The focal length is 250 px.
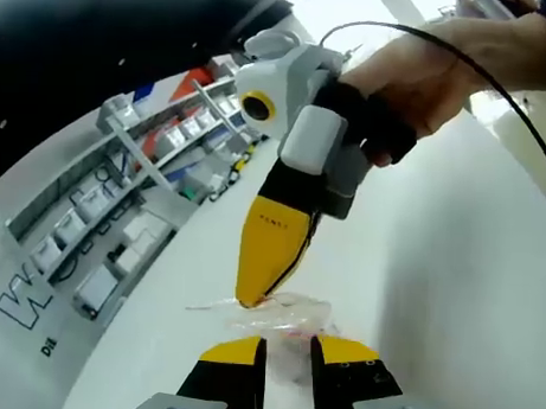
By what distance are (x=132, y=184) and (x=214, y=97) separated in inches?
102.13

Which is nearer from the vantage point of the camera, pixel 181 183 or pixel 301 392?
pixel 301 392

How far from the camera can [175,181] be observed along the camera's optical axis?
3.393 metres

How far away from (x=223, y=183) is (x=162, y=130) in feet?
9.031

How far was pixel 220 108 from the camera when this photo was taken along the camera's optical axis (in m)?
3.657

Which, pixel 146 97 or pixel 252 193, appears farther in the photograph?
pixel 146 97

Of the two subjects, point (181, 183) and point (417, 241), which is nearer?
point (417, 241)

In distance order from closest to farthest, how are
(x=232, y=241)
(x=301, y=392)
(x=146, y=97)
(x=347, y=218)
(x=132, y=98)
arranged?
(x=301, y=392) < (x=347, y=218) < (x=232, y=241) < (x=146, y=97) < (x=132, y=98)

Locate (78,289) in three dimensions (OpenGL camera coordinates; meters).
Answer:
(-1.781, -0.704, -1.671)

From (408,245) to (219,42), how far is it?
537.3cm

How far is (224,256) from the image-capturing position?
50.6 centimetres

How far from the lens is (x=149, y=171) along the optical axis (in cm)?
226.5

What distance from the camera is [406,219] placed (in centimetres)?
23.5

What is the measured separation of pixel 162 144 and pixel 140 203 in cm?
77.0

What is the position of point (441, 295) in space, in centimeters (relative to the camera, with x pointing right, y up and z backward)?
(12.3, -6.4, -14.5)

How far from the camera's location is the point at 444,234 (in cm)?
18.5

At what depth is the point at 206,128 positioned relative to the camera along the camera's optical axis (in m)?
3.283

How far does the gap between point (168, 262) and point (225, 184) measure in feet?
1.467

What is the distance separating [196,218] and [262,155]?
44.9 centimetres

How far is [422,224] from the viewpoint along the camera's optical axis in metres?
0.215

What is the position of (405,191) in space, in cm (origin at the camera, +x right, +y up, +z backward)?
(15.9, 1.9, -27.4)

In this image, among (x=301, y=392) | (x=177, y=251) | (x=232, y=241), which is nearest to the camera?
(x=301, y=392)

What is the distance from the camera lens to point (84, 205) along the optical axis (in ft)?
6.128
